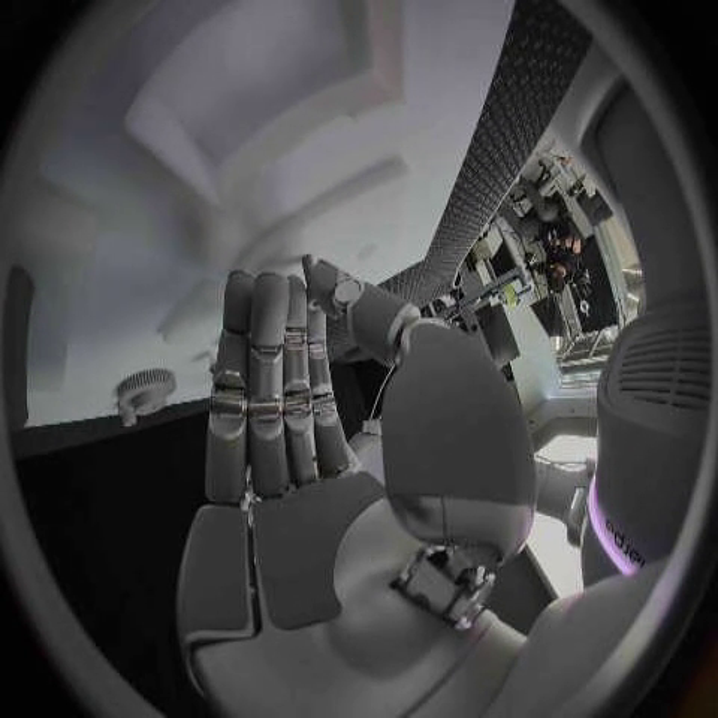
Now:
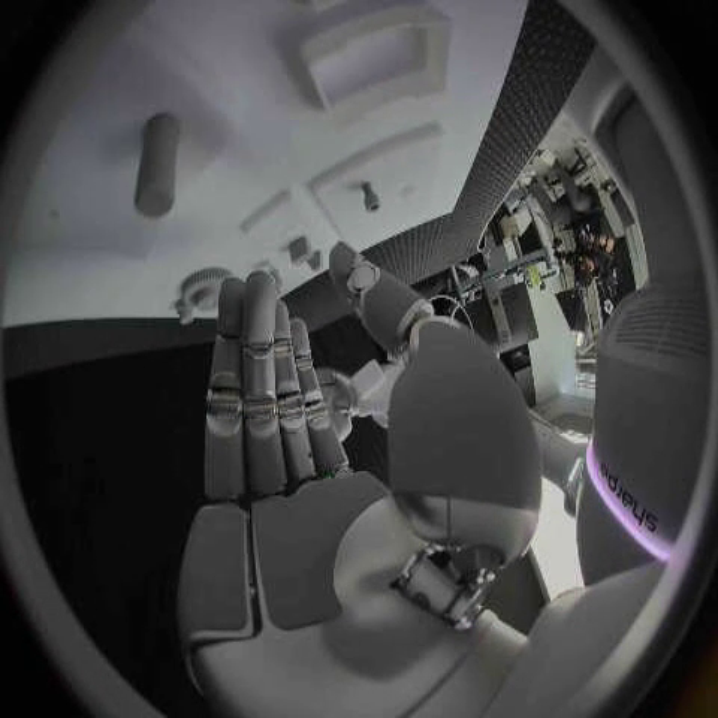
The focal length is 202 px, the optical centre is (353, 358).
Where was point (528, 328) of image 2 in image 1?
[508, 346]
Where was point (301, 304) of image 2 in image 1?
hidden
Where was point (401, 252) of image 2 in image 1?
hidden
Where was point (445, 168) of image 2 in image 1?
[412, 215]
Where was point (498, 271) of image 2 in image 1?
[474, 297]
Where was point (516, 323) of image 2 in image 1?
[496, 345]
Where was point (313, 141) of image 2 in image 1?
[214, 220]
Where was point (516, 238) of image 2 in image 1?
[488, 260]
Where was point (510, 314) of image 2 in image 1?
[490, 337]
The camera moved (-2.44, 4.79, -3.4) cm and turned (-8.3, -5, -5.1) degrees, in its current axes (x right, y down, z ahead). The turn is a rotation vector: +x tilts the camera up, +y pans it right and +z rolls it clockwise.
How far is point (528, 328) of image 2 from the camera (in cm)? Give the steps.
In image 1: (508, 346)
Lens distortion: too large to triangulate
Depth ≈ 100.2 cm
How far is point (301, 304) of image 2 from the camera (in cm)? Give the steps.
In image 1: hidden, so can't triangulate
Depth ≈ 42.2 cm
